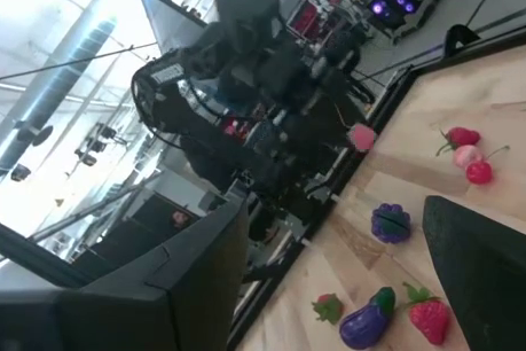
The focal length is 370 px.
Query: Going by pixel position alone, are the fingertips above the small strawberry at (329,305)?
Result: Yes.
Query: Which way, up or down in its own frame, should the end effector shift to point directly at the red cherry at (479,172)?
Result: It's down.
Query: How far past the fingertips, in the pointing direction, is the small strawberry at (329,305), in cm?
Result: Roughly 28 cm.
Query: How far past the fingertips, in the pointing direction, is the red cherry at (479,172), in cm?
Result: Roughly 25 cm.
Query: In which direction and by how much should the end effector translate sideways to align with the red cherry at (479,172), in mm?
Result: Something like 169 mm to the right.
